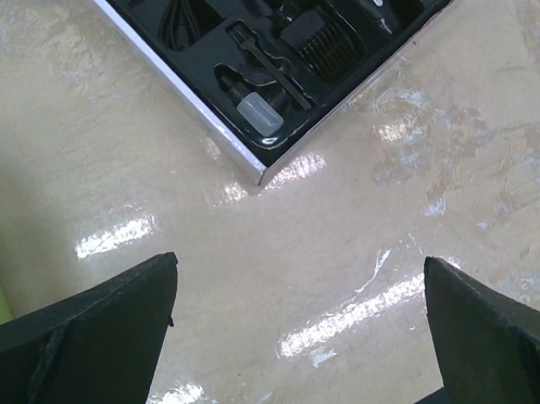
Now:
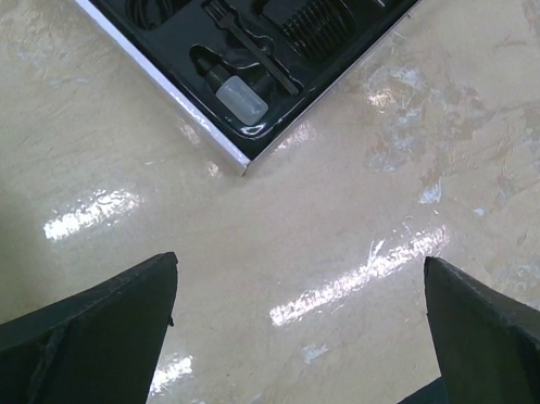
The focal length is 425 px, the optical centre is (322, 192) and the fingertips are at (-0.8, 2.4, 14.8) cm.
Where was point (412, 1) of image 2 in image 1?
[416, 27]
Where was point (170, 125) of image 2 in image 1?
[193, 137]
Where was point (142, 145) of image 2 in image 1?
[167, 155]
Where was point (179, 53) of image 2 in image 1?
[205, 71]
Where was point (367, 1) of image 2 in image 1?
[376, 28]
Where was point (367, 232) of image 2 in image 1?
[375, 242]
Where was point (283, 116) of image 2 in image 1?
[297, 129]
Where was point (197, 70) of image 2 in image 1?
[220, 86]
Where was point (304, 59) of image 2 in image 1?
[317, 78]
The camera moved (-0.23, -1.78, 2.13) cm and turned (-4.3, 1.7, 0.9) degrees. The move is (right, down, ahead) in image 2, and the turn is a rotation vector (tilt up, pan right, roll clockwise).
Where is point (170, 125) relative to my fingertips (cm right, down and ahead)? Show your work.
Match in image 1: (193, 137)
Lens distortion: small
With the camera's turn undone = (193, 137) rotated by (4.3, -1.7, -0.9) degrees = (176, 106)
Disparity in y = 106 - 125 = -19 px
Pixels from centre = 106 - 192 = -86 px
Depth = (focal length · move down - pixels from centre · move ahead) / disparity = (425 · (-1.78) - (-86) · 2.13) / (-19) = (-756.5 - (-183.18)) / (-19) = -573.32 / (-19) = 30.2 cm
Right of the camera = (x - centre x) · depth / focal length = (170 - 322) · 30.2 / 425 = -10.8 cm
Down from the camera = (y - centre y) · depth / focal length = (125 - 192) · 30.2 / 425 = -4.8 cm
Offset = (right, down, depth) - fingertips = (-10.8, -4.8, 30.2) - (-0.8, 2.4, 14.8) = (-10.0, -7.2, 15.4) cm
Would closing now pinch that exact spot? no
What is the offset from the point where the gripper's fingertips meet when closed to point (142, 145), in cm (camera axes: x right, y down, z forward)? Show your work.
Match in image 1: (167, 155)
Lens distortion: small
With the camera's turn undone = (167, 155) rotated by (4.3, -1.7, -0.9) degrees = (150, 125)
Disparity in y = 125 - 145 = -20 px
Pixels from centre = 125 - 192 = -67 px
Depth = (focal length · move down - pixels from centre · move ahead) / disparity = (425 · (-1.78) - (-67) · 2.13) / (-20) = (-756.5 - (-142.71)) / (-20) = -613.79 / (-20) = 30.7 cm
Right of the camera = (x - centre x) · depth / focal length = (142 - 322) · 30.7 / 425 = -13.0 cm
Down from the camera = (y - centre y) · depth / focal length = (145 - 192) · 30.7 / 425 = -3.4 cm
Offset = (right, down, depth) - fingertips = (-13.0, -3.4, 30.7) - (-0.8, 2.4, 14.8) = (-12.2, -5.8, 15.9) cm
Would closing now pinch that exact spot? no
